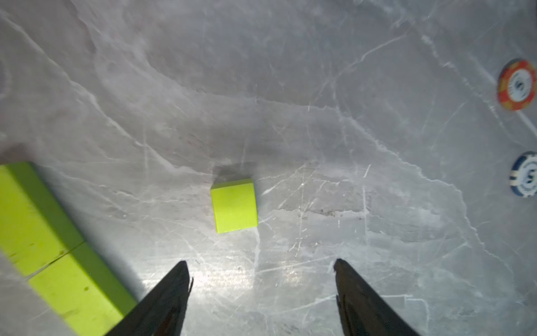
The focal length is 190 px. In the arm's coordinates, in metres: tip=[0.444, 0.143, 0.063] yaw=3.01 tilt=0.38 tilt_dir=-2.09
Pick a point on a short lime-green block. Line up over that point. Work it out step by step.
Short lime-green block: at (233, 195)
Going straight down, the gripper lands at: (253, 223)
Error right in the image ≈ -0.015 m
Error up in the image ≈ 0.026 m
Image right, in the arm's axes = (cos(yaw), sin(yaw)) = (cos(3.01), sin(3.01)) = (-0.991, 0.131)
Image up, in the arm's axes = (-sin(yaw), cos(yaw)) = (-0.131, -0.991)
Move = error right × image right + error up × image up = -0.015 × (-0.991, 0.131) + 0.026 × (-0.131, -0.991) = (0.011, -0.028) m
Goal = tip + move = (0.444, 0.143) + (0.011, -0.028) = (0.455, 0.115) m
Length of the move = √(0.011² + (-0.028)²) = 0.030 m
Lined up already (within 0.02 m)? 0.030 ≥ 0.02, so no
